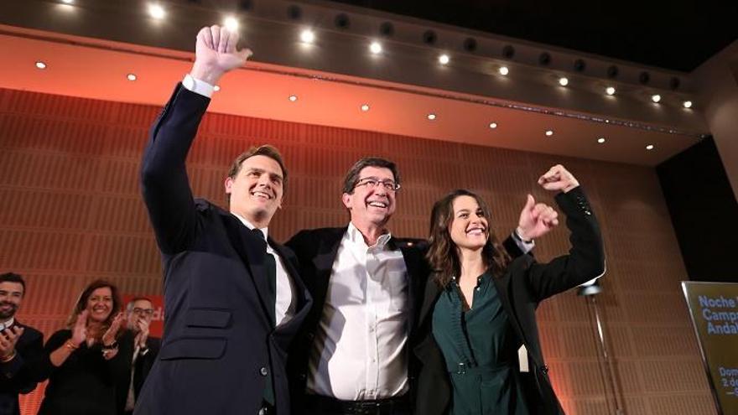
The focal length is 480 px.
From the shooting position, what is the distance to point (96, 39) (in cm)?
561

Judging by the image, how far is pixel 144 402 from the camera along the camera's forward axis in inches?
57.3

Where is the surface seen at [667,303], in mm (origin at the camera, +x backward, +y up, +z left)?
(-8039, -1630, -5052)

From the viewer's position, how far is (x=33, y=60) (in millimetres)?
5910

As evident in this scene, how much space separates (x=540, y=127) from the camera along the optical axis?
25.1 feet

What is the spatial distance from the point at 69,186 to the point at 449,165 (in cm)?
556

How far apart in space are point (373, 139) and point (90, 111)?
414 cm

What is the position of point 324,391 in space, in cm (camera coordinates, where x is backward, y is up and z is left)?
(-203, -78, 19)

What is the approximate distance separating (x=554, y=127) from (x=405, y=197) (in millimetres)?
2683

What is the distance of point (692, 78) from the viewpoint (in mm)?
8188

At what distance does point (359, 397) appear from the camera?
2006 mm

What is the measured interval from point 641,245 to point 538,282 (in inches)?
295

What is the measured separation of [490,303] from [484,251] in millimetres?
373

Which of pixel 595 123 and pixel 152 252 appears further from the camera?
pixel 595 123

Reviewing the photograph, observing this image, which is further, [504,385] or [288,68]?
[288,68]

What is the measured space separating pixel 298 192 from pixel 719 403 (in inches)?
215

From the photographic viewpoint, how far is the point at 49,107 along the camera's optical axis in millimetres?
6520

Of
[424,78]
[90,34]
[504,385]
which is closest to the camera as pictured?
[504,385]

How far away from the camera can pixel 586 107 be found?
293 inches

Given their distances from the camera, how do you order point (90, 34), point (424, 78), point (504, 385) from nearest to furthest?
point (504, 385), point (90, 34), point (424, 78)

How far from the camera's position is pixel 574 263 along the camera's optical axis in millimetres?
1994

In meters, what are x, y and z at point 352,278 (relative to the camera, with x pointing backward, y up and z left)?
(-2.27, -0.34, 0.08)
